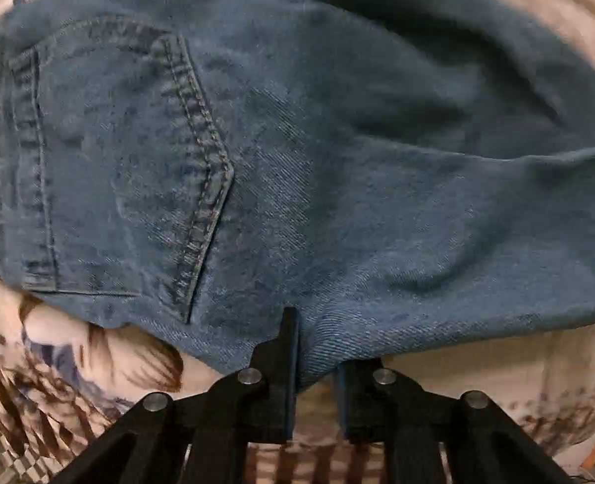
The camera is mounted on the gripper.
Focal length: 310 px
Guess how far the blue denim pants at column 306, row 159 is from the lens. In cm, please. About 10.8 centimetres from the camera.
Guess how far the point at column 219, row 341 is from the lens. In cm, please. About 12.3 centimetres from the camera.
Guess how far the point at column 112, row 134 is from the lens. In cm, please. About 11.5 centimetres from the camera.
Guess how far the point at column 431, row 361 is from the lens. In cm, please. About 15.7 centimetres from the camera.
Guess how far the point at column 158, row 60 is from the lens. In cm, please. About 10.8 centimetres from the camera.
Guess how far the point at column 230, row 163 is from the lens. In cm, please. About 10.9 centimetres from the camera.
